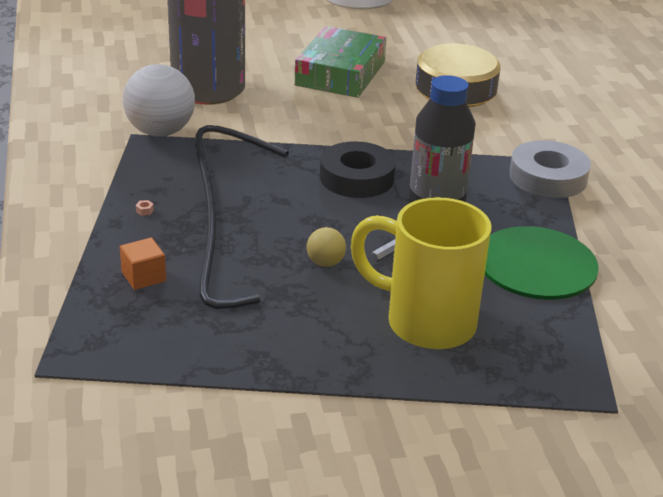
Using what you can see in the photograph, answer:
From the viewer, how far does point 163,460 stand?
2.385 ft

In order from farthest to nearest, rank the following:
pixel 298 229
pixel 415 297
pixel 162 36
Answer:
pixel 162 36
pixel 298 229
pixel 415 297

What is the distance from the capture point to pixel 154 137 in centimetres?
106.7

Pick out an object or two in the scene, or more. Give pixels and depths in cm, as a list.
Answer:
- mug (430,272): 78.9 cm
- ball (326,247): 88.4 cm

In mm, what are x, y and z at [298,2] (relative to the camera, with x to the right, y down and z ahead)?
(-39, -293, 1352)

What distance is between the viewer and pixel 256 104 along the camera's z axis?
1.133 meters

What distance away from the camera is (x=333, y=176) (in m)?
0.989

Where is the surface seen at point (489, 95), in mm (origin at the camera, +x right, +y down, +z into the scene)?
(160, -155, 1148)

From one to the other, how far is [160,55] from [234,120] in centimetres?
16.7

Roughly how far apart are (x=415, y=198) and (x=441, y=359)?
0.201 meters

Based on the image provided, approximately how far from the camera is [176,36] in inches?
43.05

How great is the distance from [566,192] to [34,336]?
474 millimetres

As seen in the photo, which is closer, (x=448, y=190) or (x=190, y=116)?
(x=448, y=190)

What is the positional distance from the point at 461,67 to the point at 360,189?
229 mm

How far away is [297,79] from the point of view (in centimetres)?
116.5

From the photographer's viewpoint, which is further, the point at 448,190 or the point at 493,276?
the point at 448,190

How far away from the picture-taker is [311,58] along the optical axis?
45.55 inches

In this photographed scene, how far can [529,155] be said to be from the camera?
3.373 feet
